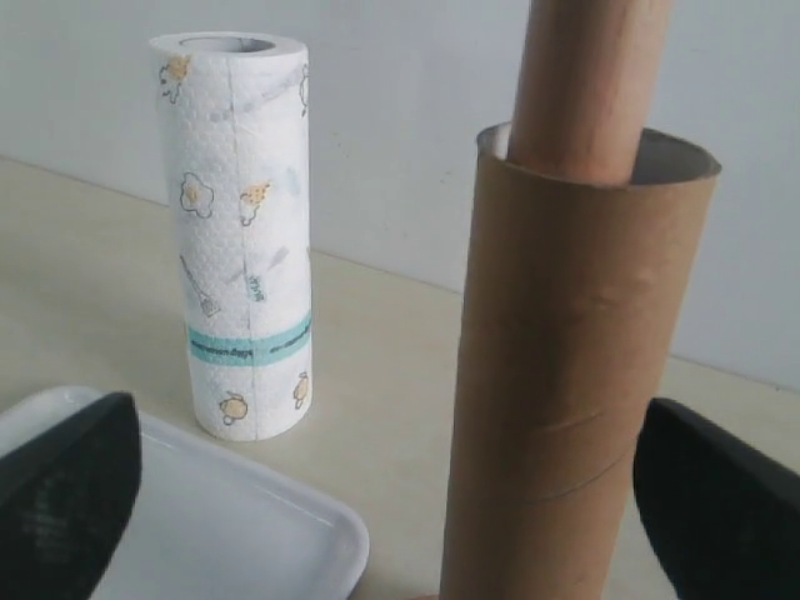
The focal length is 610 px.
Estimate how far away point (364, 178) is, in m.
0.59
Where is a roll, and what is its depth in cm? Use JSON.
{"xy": [231, 103], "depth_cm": 31.2}
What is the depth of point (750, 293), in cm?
47.2
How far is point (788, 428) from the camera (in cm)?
45.1
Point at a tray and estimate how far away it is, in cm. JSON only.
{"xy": [223, 528], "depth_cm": 34.9}
